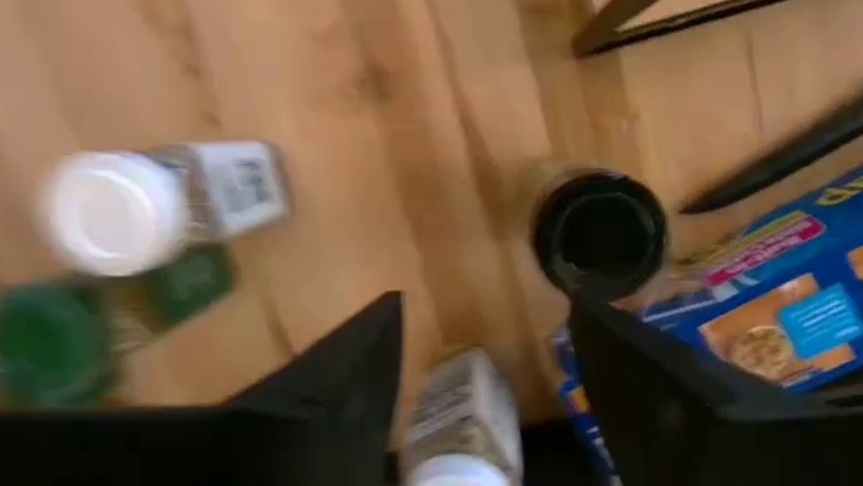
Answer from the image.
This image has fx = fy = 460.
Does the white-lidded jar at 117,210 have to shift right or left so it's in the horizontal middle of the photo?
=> right
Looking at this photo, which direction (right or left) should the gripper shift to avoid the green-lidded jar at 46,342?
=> right
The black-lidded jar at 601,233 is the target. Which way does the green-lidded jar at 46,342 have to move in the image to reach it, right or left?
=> right
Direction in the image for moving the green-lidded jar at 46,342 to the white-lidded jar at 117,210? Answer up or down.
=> up
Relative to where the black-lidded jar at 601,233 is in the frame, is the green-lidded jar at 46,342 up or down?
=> down
